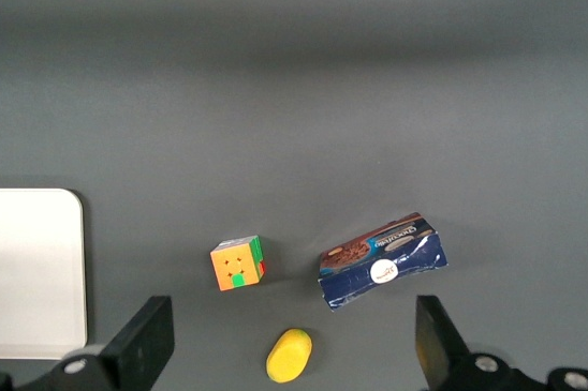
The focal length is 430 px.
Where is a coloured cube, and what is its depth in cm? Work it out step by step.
Position in the image: (237, 262)
Endpoints: (215, 267), (262, 257)
Apparent size = √((262 − 215)² + (267 − 257)²) = 48 px
Real size ≈ 6.4 cm
Distance from the camera = focal length × real size / apparent size = 430 × 6.4 / 48 = 57.3 cm
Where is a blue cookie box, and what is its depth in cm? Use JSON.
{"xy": [381, 260], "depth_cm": 51.1}
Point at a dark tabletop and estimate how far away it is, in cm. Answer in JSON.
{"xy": [397, 96], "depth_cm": 61.2}
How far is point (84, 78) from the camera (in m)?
0.62
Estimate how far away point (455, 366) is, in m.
0.10
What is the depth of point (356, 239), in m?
0.61
